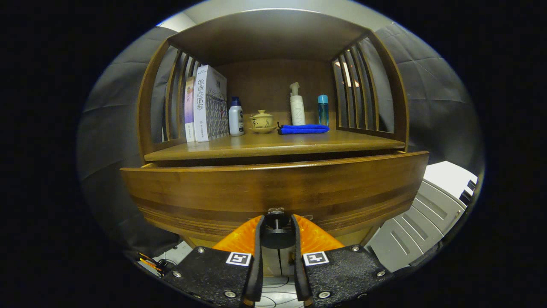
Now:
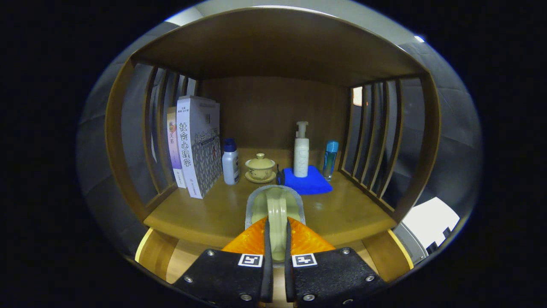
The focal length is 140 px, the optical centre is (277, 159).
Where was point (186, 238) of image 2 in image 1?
[183, 152]
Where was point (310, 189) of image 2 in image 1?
[308, 128]
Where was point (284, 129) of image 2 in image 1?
[282, 97]
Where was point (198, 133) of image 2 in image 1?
[211, 89]
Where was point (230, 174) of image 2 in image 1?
[235, 123]
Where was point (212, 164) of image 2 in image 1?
[219, 120]
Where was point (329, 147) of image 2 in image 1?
[320, 99]
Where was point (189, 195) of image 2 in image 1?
[196, 141]
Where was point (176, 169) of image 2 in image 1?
[188, 123]
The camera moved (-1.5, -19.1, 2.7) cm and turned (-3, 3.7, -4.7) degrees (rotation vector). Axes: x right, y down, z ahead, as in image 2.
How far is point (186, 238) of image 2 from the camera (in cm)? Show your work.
Same point in image 1: (183, 152)
Lens distortion: too large to triangulate
Depth by eye: about 16.2 cm
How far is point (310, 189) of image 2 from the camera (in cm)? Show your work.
Same point in image 1: (308, 128)
Lens distortion: too large to triangulate
Depth by eye: about 33.6 cm
